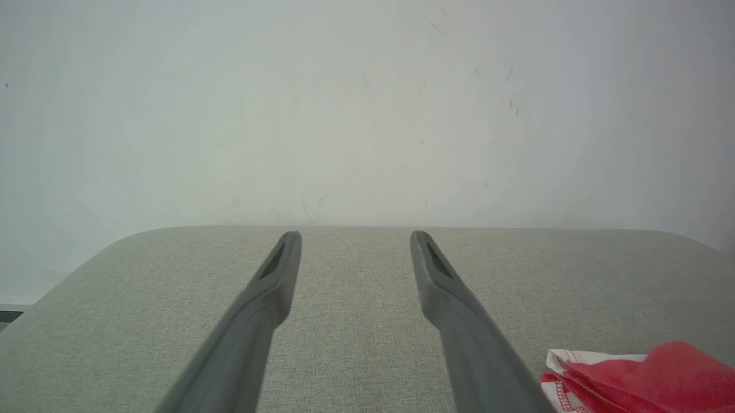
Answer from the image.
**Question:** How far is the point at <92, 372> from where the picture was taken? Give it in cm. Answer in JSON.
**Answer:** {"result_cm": 22.1}

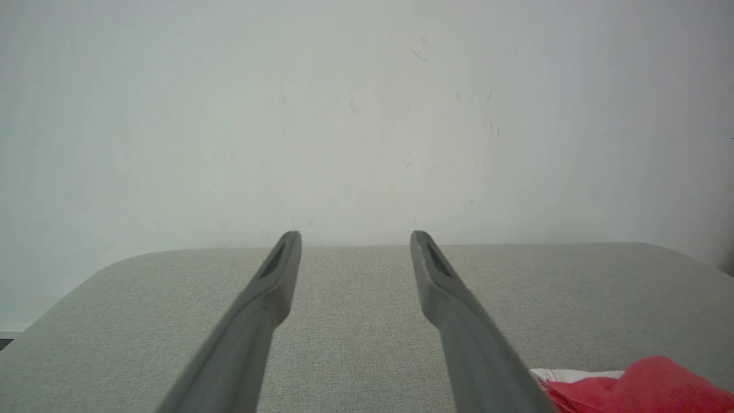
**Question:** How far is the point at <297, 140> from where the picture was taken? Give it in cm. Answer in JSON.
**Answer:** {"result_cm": 52.0}

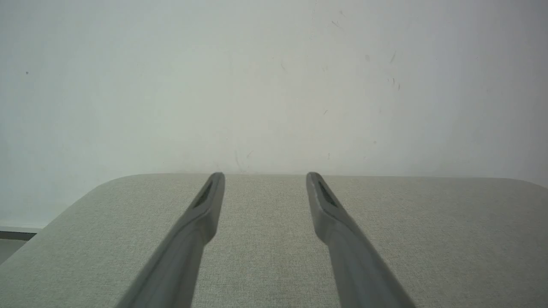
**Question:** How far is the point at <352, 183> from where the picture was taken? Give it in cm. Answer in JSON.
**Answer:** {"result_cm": 43.1}

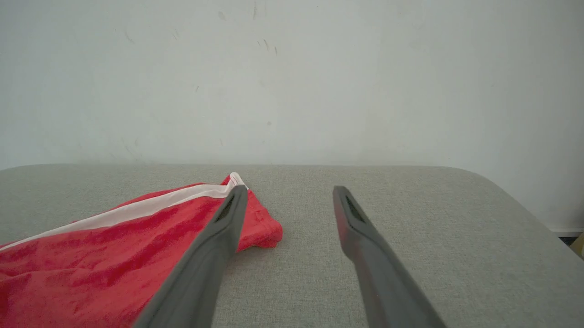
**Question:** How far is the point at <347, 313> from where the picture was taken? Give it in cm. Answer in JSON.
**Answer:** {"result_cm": 19.0}

